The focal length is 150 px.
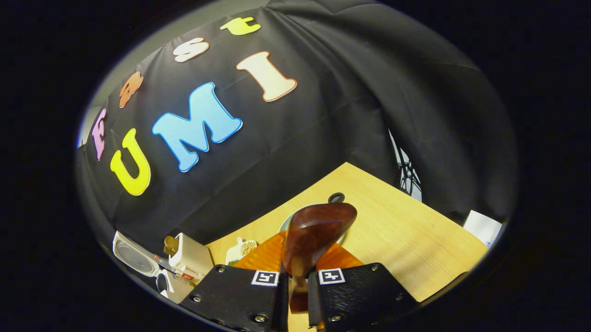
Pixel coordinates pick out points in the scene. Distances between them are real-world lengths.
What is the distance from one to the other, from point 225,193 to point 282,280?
24.03 inches

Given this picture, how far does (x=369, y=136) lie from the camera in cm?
59.6

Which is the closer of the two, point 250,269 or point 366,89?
point 250,269

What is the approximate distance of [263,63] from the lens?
483 millimetres

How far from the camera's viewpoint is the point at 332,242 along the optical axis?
66 mm

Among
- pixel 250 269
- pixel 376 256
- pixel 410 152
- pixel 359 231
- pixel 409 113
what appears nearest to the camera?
pixel 250 269

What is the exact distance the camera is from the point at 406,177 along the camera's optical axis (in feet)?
2.159

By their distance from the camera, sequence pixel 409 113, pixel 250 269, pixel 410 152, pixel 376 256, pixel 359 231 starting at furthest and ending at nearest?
pixel 410 152 > pixel 409 113 > pixel 359 231 > pixel 376 256 > pixel 250 269

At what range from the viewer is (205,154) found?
53.3 centimetres

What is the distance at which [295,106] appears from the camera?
0.561 metres

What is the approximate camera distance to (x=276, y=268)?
0.256 ft

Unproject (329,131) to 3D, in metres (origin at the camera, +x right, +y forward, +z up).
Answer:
(0.141, 0.611, 0.181)

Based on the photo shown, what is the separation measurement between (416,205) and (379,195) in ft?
0.385

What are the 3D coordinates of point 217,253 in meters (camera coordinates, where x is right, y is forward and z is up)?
(-0.333, 0.463, -0.403)

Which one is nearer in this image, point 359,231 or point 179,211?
point 359,231

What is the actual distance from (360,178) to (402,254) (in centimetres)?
31.3

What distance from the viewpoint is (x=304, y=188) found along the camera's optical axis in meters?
0.663

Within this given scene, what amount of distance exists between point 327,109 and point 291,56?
35.0 centimetres

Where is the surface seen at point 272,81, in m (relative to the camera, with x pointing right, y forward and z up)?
(-0.101, 0.515, 0.410)

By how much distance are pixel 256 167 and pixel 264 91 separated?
14.12 inches

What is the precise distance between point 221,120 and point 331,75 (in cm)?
52.3

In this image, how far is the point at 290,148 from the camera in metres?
0.604
